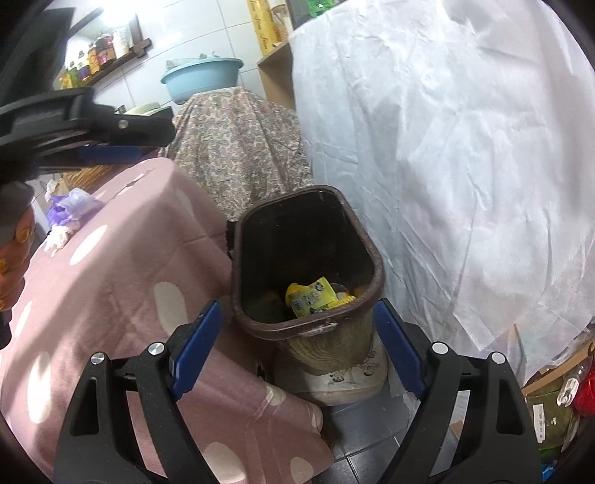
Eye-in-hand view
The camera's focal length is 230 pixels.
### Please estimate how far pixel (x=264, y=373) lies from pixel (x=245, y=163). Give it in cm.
roughly 67.6cm

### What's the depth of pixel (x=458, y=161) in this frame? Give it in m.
Somewhere near 0.167m.

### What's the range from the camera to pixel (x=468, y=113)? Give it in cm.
About 14.0cm from the camera.

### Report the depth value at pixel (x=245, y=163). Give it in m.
I'd say 0.779m.

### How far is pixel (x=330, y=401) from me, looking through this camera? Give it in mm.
The camera is 447mm from pixel (x=330, y=401).

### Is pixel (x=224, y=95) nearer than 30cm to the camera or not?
Nope

